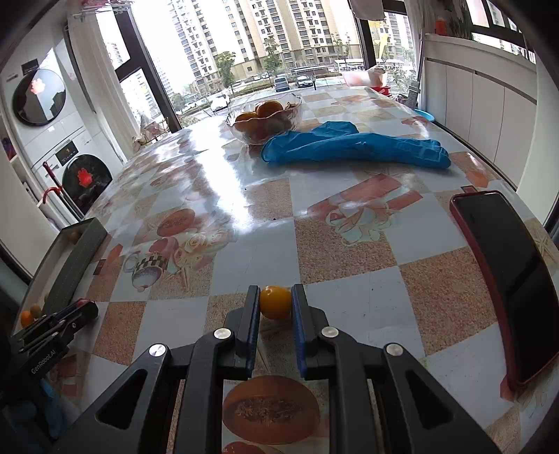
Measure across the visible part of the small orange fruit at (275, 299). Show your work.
Real size ≈ 1.9 cm
Edge pixels: (275, 285), (275, 319)
Size in the image = 319 - 285 = 34 px
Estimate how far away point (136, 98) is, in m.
1.250
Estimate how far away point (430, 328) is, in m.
0.090
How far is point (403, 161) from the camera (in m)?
0.189
